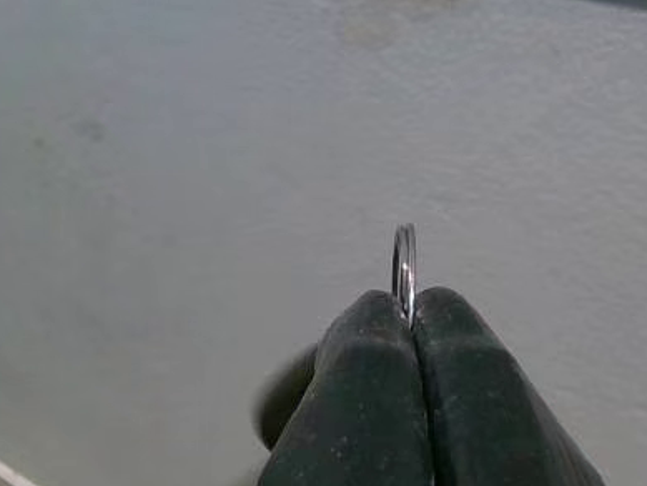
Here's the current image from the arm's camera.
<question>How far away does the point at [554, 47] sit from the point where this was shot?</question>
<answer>31.8 centimetres</answer>
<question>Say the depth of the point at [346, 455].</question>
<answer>6.1 centimetres</answer>
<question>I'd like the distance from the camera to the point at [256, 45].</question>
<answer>41.0 centimetres</answer>
